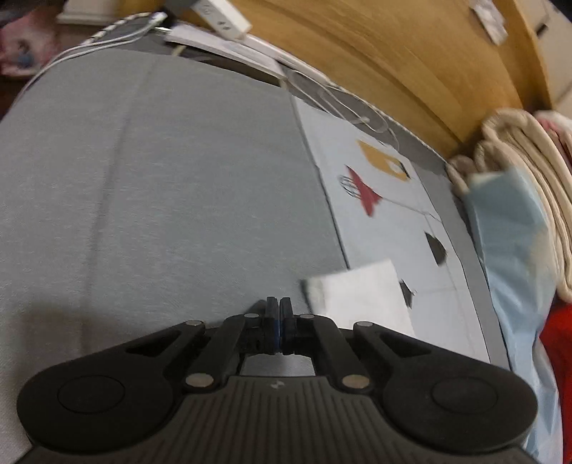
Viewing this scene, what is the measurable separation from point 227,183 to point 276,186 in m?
0.050

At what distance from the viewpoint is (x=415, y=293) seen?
28.0 cm

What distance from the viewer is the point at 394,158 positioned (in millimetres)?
471

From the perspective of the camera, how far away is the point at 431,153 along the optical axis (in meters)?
0.688

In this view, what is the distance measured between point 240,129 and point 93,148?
0.153m

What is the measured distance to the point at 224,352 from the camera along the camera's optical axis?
0.075 meters

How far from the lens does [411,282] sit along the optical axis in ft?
0.938

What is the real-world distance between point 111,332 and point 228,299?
7.7 centimetres

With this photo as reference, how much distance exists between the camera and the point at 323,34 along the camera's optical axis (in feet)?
1.337

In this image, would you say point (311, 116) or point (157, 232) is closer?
point (157, 232)

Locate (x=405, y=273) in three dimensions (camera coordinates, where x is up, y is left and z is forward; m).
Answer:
(-0.040, -0.148, 0.287)

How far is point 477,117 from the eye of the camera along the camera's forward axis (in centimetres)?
59.6

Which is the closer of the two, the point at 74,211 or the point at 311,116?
the point at 74,211

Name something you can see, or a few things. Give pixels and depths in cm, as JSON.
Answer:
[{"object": "white cuff", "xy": [358, 296], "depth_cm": 22.6}]

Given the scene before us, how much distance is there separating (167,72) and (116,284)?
0.867ft

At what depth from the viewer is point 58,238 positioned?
0.122 meters

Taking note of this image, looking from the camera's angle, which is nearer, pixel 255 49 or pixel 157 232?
pixel 157 232

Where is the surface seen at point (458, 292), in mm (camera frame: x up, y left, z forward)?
(-86, -287, 352)
